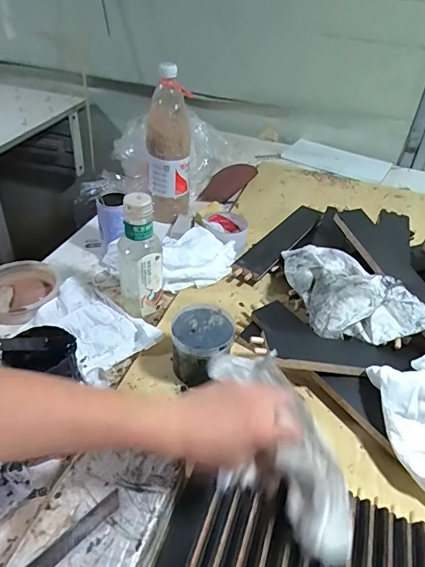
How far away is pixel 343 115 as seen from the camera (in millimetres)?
1302

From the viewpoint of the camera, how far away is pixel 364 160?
1.272m

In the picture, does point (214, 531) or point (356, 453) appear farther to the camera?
point (356, 453)

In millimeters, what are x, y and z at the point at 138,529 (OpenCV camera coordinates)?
(-65, 216, 382)

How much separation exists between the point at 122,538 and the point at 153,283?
364 mm

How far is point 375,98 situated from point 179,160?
73.9 cm

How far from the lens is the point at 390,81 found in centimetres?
123.3

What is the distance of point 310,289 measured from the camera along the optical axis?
2.171ft

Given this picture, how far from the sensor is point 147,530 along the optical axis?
0.382 metres

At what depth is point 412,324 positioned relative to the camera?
63.2 cm

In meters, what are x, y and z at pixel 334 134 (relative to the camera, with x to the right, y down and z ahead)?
(0.370, -0.451, 1.317)

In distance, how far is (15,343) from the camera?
539mm

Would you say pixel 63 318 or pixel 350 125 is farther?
pixel 350 125

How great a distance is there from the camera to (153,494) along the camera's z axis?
0.407 meters

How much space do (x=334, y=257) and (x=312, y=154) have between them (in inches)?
24.34

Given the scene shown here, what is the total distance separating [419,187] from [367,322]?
0.731m

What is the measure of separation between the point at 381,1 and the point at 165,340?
1.182 metres

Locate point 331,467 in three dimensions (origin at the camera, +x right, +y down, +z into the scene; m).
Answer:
(0.120, 0.185, 0.437)

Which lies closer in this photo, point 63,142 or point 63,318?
point 63,318

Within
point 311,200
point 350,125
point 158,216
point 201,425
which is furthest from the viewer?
point 350,125

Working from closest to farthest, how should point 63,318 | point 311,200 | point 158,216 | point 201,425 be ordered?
point 201,425, point 63,318, point 158,216, point 311,200

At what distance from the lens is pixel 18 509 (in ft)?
1.515

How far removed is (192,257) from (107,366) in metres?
0.249
